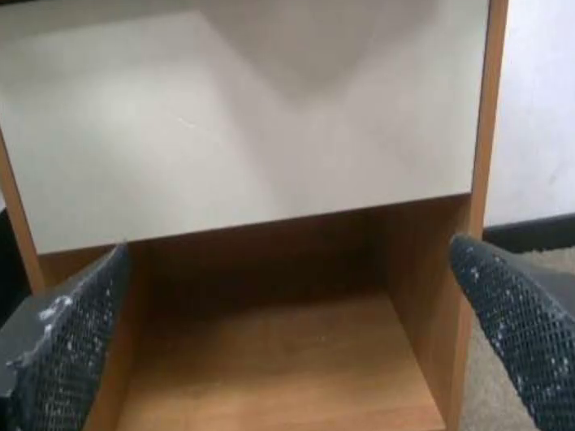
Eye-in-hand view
Find the depth of the table @ x=234, y=83. (in cm) Answer in a sentence. The camera depth at the table @ x=234, y=83 is 29.4cm.
Find the depth of the surface at x=364, y=369. (in cm) Answer in a sentence. The camera depth at the surface at x=364, y=369 is 50.2cm.
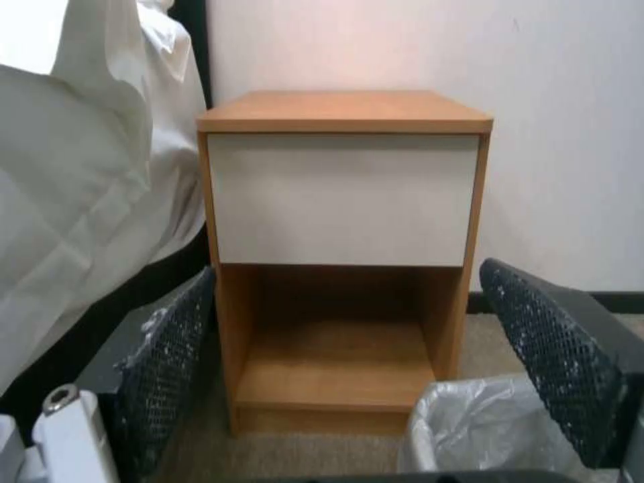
Find the depth of the table @ x=343, y=113. (in cm) Answer in a sentence. The camera depth at the table @ x=343, y=113 is 46.3cm.
Find the depth of the surface at x=376, y=243. (in cm) Answer in a sentence. The camera depth at the surface at x=376, y=243 is 49.1cm.
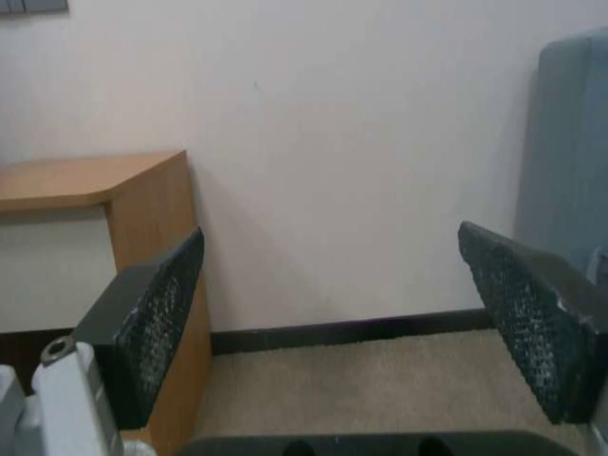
Find the depth of the surface at x=136, y=209. (in cm) Answer in a sentence. The camera depth at the surface at x=136, y=209 is 51.0cm.
Find the depth of the surface at x=210, y=86. (in cm) Answer in a sentence. The camera depth at the surface at x=210, y=86 is 71.6cm.
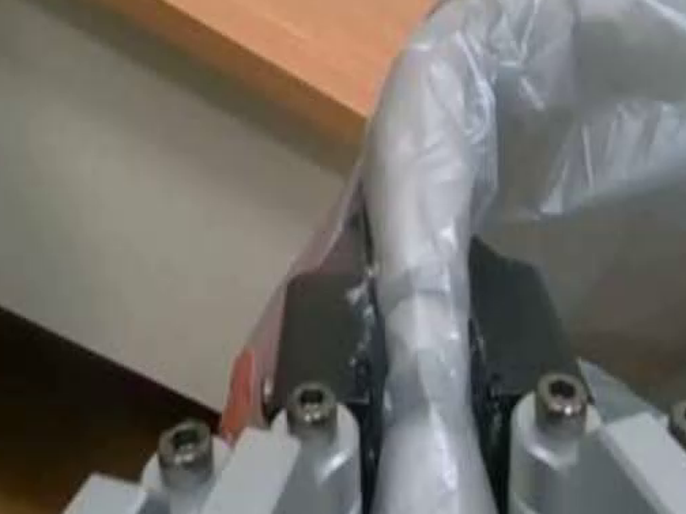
Find the depth of the bag @ x=429, y=252. (in cm) Answer in a sentence. The camera depth at the bag @ x=429, y=252 is 12.5cm.
Find the depth of the surface at x=366, y=56. (in cm) Answer in a sentence. The camera depth at the surface at x=366, y=56 is 37.0cm.
